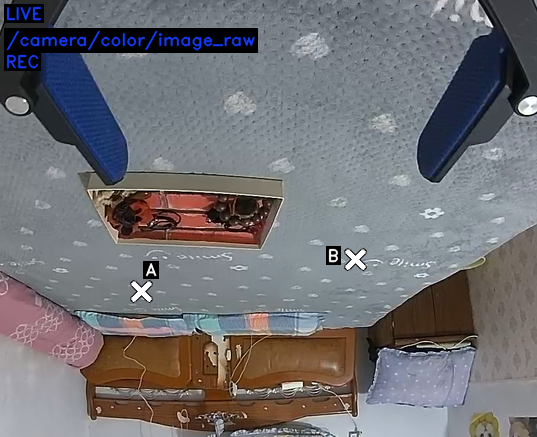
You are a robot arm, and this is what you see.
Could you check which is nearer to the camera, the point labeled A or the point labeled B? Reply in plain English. The nearer one is the point labeled B.
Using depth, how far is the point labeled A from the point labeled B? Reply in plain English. Roughly 80.9 cm.
